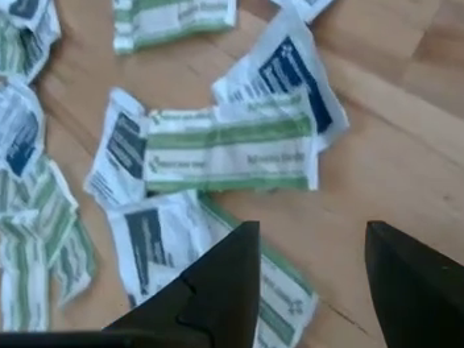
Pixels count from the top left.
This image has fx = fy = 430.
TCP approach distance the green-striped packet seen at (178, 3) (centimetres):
9.9
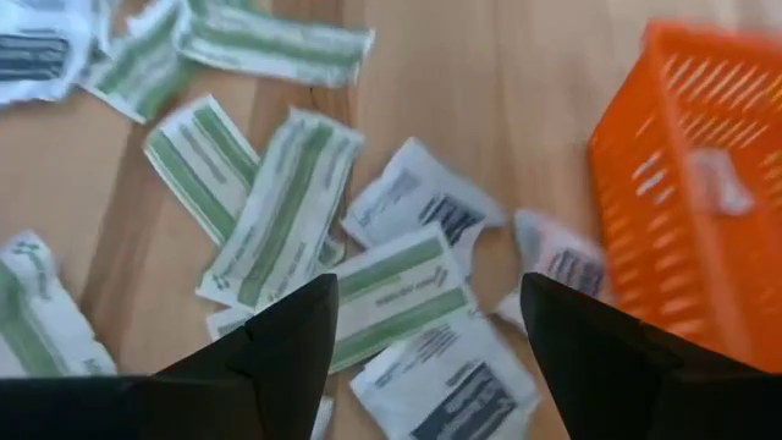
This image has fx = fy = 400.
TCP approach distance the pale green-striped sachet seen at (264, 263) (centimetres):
3.2
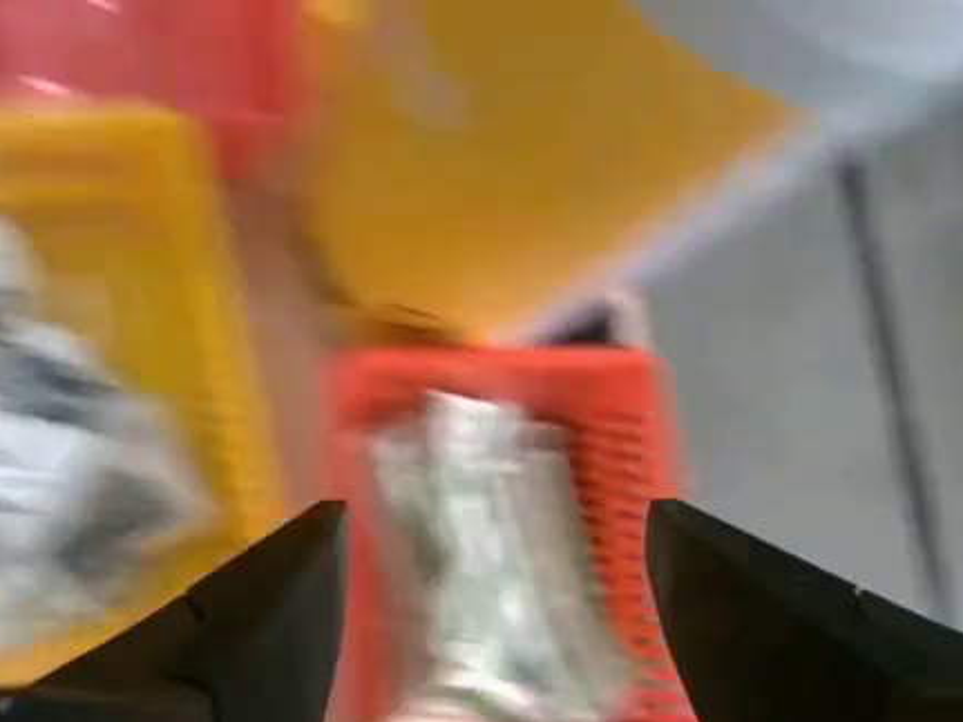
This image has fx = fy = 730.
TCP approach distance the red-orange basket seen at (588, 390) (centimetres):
14.4
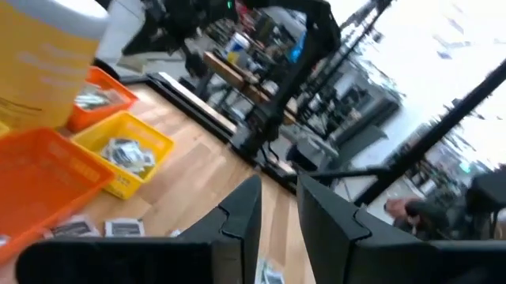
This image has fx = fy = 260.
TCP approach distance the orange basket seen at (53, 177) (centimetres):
20.7
